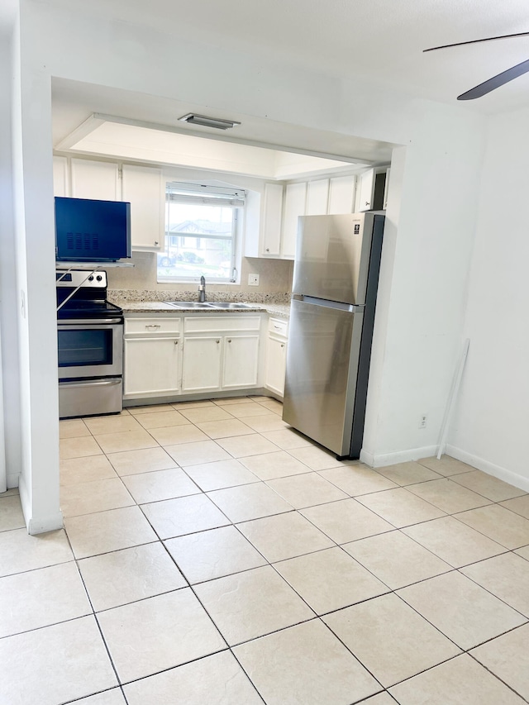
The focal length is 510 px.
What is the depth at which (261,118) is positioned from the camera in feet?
8.59

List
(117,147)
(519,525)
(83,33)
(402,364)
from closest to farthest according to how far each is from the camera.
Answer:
(83,33), (519,525), (402,364), (117,147)

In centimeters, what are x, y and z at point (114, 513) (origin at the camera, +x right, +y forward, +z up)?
(-79, 269, -84)

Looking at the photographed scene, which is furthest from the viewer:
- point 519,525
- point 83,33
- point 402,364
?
point 402,364

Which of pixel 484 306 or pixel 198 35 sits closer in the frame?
pixel 198 35

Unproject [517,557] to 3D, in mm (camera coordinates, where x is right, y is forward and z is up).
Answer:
(1248, 2535, -1013)

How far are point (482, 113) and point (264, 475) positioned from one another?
2.70 metres

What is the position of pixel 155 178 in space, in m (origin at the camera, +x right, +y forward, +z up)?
(-0.94, 4.43, 1.51)

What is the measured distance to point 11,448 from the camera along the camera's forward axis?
2902 mm

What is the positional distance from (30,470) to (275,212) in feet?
11.4

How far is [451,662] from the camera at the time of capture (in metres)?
1.85

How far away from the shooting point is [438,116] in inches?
126

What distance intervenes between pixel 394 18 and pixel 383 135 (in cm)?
98

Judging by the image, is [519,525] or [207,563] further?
[519,525]

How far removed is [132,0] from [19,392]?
6.51 feet

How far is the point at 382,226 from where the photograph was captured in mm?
3295

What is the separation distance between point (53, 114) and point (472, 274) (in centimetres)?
284

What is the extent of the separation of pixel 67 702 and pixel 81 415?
2711 millimetres

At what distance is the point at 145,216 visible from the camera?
14.5ft

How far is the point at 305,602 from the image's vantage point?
2.11 meters

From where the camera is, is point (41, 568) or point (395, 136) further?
point (395, 136)

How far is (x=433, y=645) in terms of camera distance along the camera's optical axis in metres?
1.93

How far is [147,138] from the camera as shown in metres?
4.21
